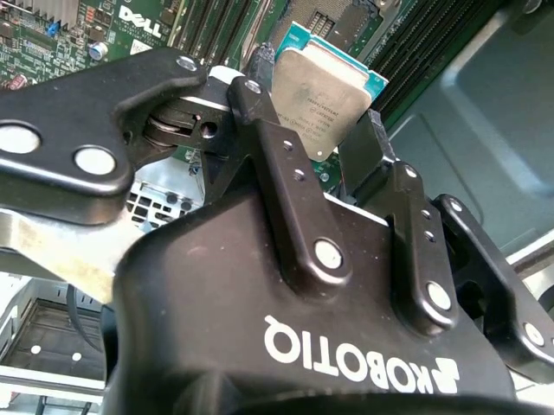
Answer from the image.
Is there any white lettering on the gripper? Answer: Yes, there is.
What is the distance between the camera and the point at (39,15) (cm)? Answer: 21.1
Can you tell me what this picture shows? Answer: A black Robotiq gripper with jointed fingers is holding a computer processor above a green Dell circuit board inside an open computer case.
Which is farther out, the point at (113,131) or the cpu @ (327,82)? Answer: cpu @ (327,82)
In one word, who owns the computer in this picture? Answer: Unknown
